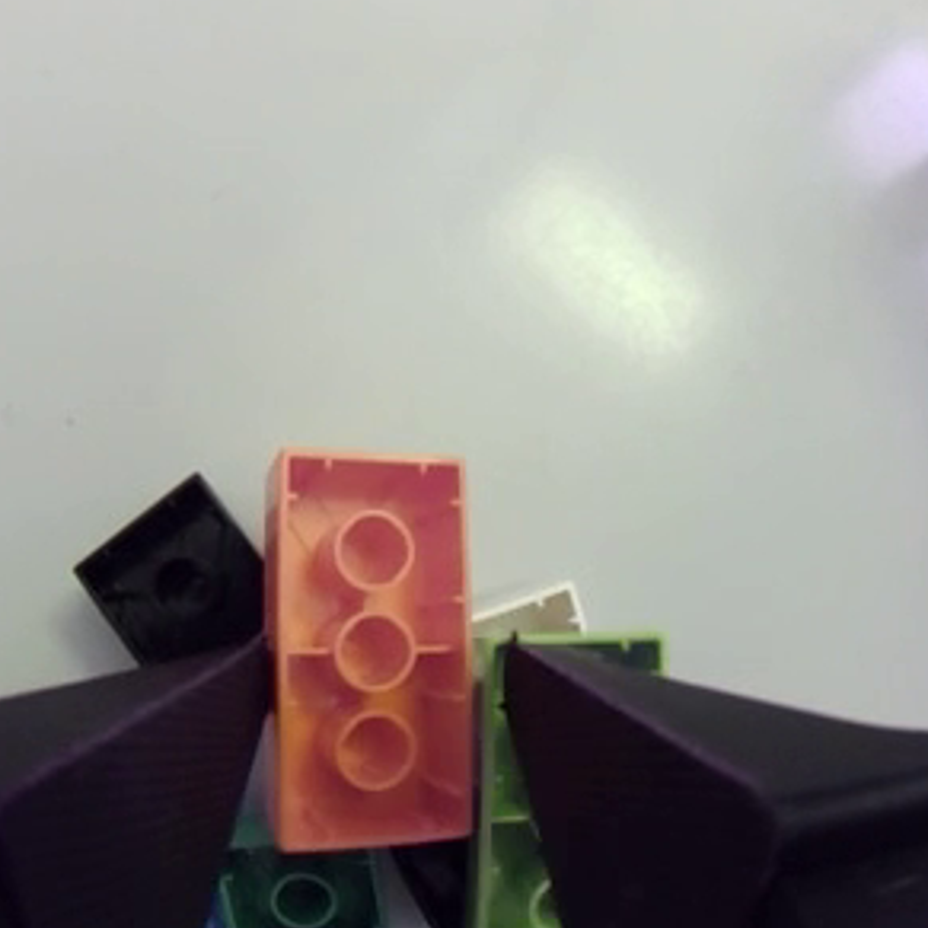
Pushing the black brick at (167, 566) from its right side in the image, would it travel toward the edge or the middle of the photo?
The edge
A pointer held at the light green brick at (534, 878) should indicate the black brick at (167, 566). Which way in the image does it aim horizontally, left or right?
Left
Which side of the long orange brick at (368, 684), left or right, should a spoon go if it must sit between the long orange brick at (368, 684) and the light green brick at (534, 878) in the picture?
Right
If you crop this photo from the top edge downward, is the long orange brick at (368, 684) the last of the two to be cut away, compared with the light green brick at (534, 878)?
No
